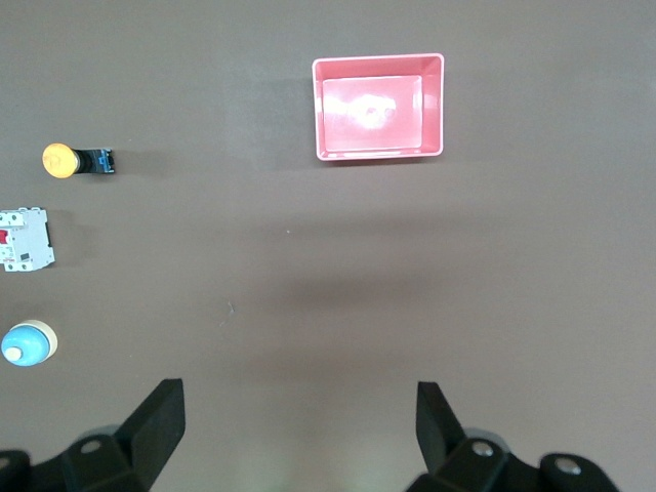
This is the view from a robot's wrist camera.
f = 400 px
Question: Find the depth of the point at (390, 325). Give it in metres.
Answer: 0.571 m

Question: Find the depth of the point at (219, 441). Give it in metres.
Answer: 0.613 m

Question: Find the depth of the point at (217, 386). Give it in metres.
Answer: 0.592 m

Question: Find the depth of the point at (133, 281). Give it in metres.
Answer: 0.556 m

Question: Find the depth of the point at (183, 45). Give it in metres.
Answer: 0.490 m

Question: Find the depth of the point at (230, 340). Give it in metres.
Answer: 0.576 m

